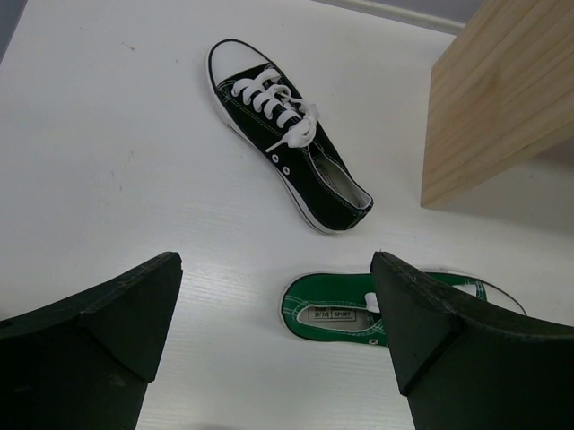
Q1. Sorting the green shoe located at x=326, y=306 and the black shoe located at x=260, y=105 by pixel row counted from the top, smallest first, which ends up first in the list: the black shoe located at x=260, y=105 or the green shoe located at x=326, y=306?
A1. the black shoe

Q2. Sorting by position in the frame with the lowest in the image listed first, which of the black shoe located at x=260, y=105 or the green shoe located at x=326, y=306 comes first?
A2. the green shoe

